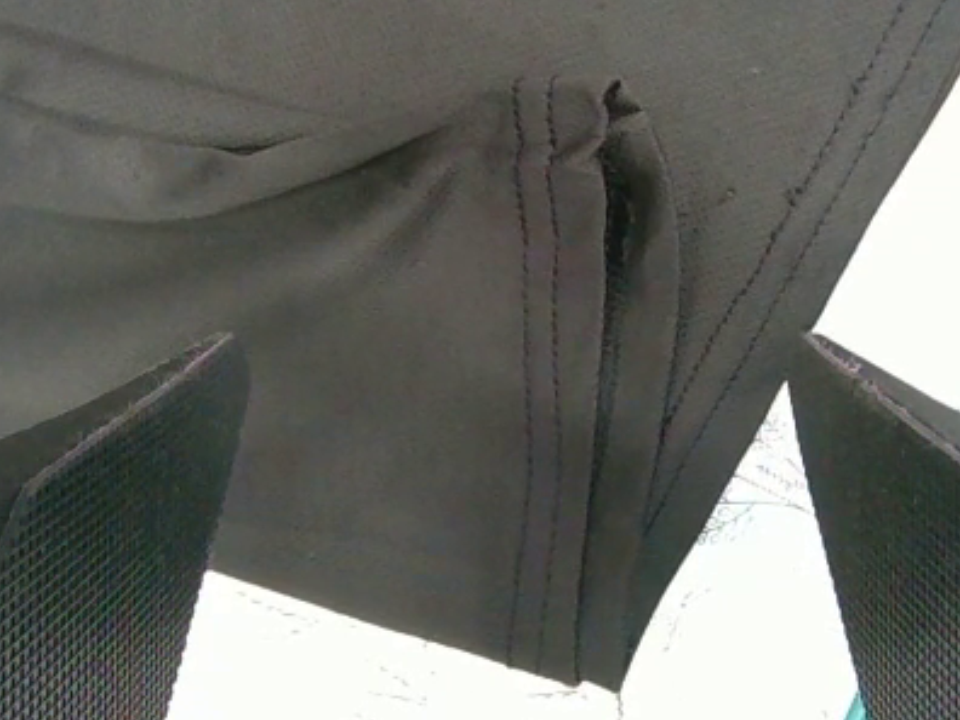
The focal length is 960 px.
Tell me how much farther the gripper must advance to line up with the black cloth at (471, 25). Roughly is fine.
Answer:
about 0.07 meters
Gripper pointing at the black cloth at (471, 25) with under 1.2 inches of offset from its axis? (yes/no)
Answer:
yes
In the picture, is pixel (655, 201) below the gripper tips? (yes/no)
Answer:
no
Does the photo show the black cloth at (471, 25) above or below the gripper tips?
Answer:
above
